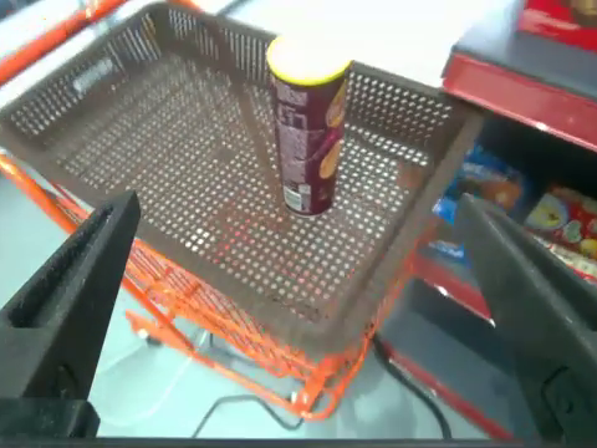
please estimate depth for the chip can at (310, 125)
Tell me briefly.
Roughly 14.3 inches from the viewpoint.
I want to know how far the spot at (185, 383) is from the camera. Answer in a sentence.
The camera is 42.2 inches from the spot at (185, 383).
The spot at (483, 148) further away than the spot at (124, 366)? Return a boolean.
false
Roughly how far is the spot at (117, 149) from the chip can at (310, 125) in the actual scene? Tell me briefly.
roughly 13.1 inches
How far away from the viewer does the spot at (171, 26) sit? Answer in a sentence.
The camera is 25.4 inches from the spot at (171, 26).
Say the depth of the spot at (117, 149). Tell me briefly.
About 22.0 inches.
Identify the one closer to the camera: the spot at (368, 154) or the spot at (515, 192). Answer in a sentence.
Pretty sure it's the spot at (368, 154).
